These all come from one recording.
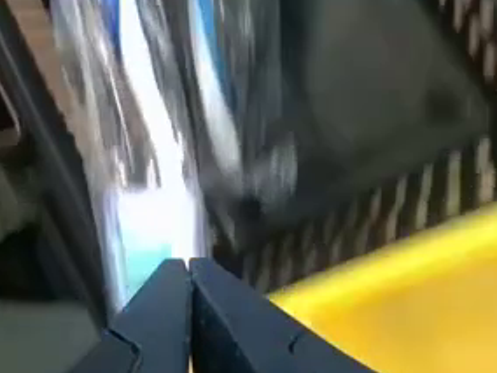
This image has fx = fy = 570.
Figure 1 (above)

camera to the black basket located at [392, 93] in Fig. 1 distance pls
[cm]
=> roughly 16.1 centimeters
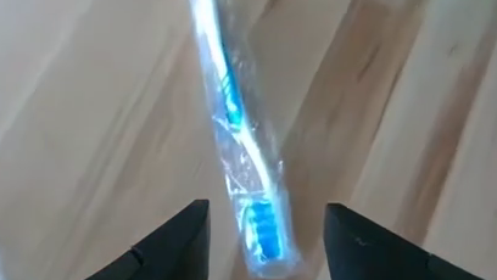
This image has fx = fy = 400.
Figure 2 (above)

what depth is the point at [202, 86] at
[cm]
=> roughly 21.7 centimeters
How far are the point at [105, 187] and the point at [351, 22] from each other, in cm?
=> roughly 16.8 centimeters
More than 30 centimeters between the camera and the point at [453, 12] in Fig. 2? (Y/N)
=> N
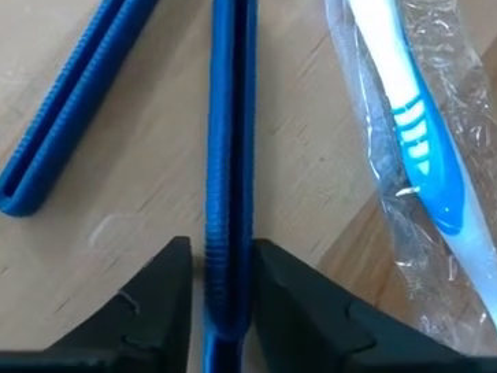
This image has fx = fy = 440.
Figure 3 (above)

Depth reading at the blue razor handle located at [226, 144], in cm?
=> roughly 10.2 centimeters
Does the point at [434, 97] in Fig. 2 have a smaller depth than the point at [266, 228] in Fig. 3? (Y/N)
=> N
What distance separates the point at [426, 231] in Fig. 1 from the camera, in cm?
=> roughly 15.6 centimeters
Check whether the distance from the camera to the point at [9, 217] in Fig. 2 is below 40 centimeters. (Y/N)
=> Y
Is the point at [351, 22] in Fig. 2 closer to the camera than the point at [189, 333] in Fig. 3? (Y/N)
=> N
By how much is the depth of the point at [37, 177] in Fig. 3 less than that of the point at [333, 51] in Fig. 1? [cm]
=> 6.9 centimeters
